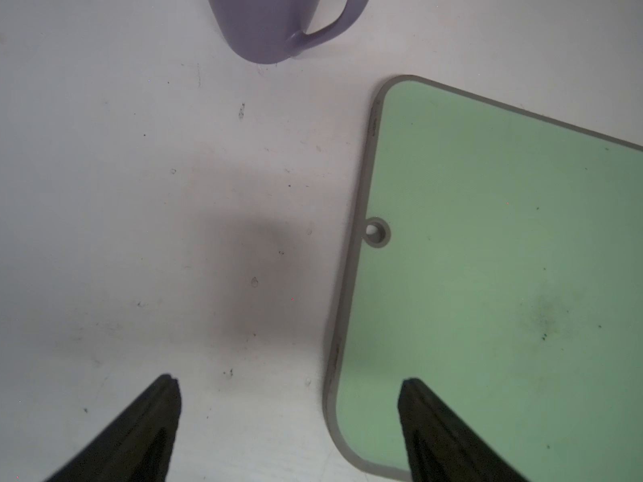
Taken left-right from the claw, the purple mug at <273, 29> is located 12 millimeters to the left.
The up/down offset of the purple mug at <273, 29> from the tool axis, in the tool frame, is 120 millimeters up.
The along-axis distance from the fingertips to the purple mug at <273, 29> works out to 140 millimeters.
